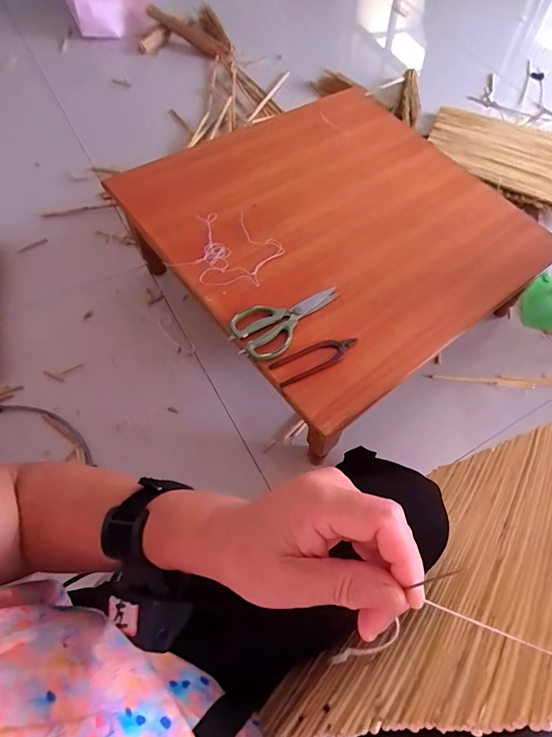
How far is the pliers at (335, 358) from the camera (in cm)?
70.3
